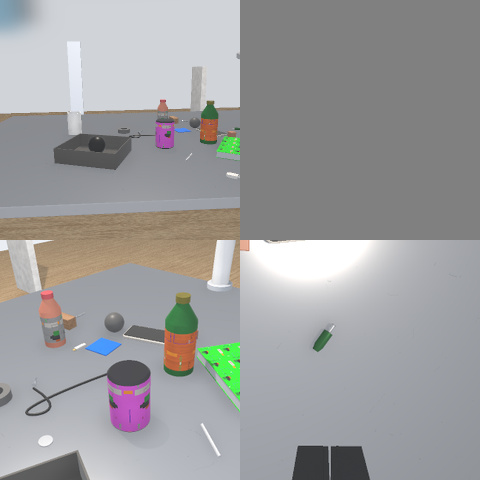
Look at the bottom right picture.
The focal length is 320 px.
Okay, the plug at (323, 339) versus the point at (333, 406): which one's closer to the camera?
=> plug at (323, 339)
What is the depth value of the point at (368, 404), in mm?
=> 456
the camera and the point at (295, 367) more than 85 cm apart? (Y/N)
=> N
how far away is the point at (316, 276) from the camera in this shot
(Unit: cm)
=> 35.1
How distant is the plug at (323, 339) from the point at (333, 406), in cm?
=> 10.6
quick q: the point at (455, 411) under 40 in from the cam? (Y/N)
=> Y
